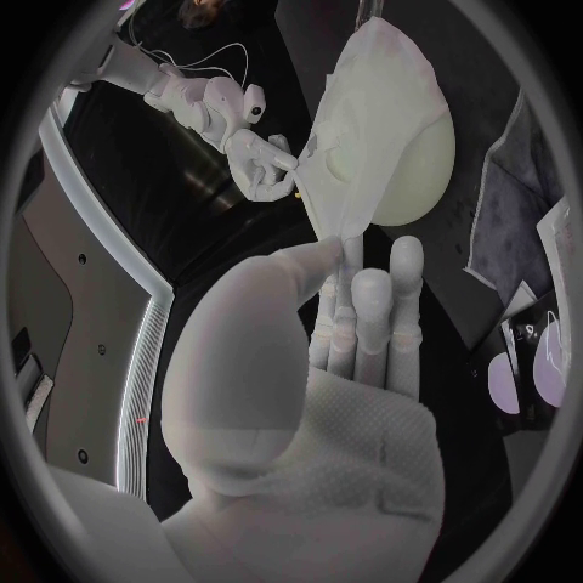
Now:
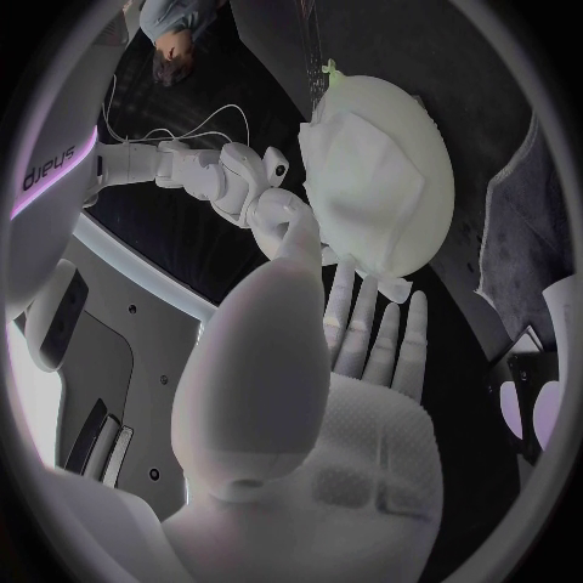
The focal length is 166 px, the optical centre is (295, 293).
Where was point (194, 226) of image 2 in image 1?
[166, 189]
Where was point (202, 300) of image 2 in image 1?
[156, 274]
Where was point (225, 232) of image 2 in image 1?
[196, 206]
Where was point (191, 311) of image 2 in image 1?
[143, 283]
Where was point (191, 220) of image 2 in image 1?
[164, 181]
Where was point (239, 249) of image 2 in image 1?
[207, 229]
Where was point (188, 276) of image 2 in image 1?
[148, 244]
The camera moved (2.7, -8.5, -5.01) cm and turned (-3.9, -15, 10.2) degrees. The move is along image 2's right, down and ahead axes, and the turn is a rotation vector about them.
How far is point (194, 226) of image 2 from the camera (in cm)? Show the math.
In image 1: (166, 189)
Lens distortion: too large to triangulate
Depth by eye ≈ 105.5 cm
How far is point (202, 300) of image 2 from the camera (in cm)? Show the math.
In image 1: (156, 274)
Lens distortion: too large to triangulate
Depth by eye ≈ 145.4 cm
